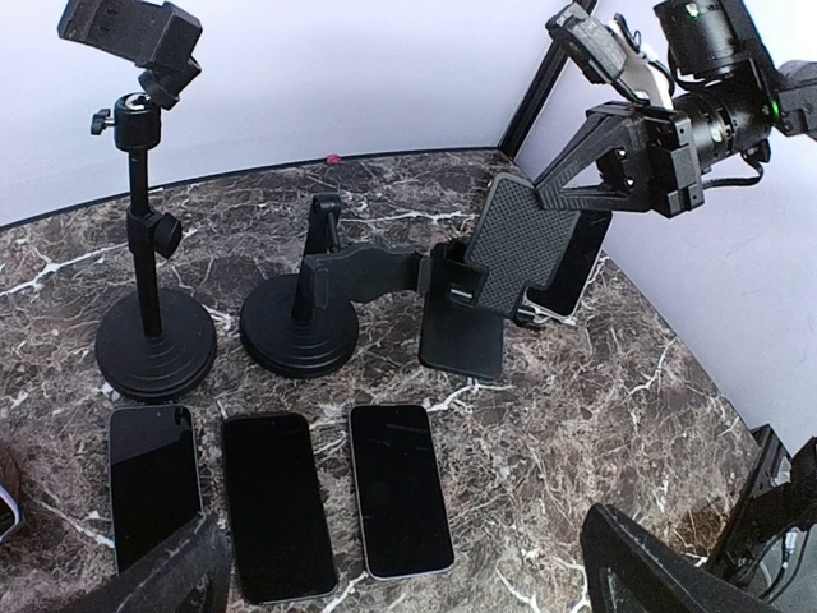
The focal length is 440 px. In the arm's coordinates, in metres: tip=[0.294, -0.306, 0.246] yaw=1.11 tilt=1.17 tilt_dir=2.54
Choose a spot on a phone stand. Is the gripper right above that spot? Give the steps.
Phone stand: pixel (157, 332)
Going straight down, the gripper lands at: (305, 595)
Offset right in the picture ≈ -0.147 m
Offset up in the picture ≈ 0.182 m
Picture right, in the arm's axes = (cos(yaw), sin(yaw)) = (cos(1.11), sin(1.11)) = (0.445, 0.896)
Picture up, in the arm's axes = (-sin(yaw), cos(yaw)) = (-0.896, 0.445)
Move = offset right × picture right + offset up × picture up = -0.147 × (0.445, 0.896) + 0.182 × (-0.896, 0.445) = (-0.228, -0.051) m
Target = tip + move = (0.294, -0.306) + (-0.228, -0.051) = (0.066, -0.357) m
Length of the move = √((-0.228)² + (-0.051)²) = 0.234 m
Lined up (within 0.02 m)? 0.234 ≥ 0.02, so no
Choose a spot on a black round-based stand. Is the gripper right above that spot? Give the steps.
Black round-based stand: pixel (296, 348)
Going straight down, the gripper lands at: (305, 595)
Offset right in the picture ≈ -0.028 m
Offset up in the picture ≈ 0.202 m
Picture right, in the arm's axes = (cos(yaw), sin(yaw)) = (cos(1.11), sin(1.11)) = (0.445, 0.896)
Picture up, in the arm's axes = (-sin(yaw), cos(yaw)) = (-0.896, 0.445)
Move = offset right × picture right + offset up × picture up = -0.028 × (0.445, 0.896) + 0.202 × (-0.896, 0.445) = (-0.193, 0.065) m
Target = tip + move = (0.294, -0.306) + (-0.193, 0.065) = (0.101, -0.241) m
Length of the move = √((-0.193)² + 0.065²) = 0.204 m
Lined up (within 0.02 m)? 0.204 ≥ 0.02, so no
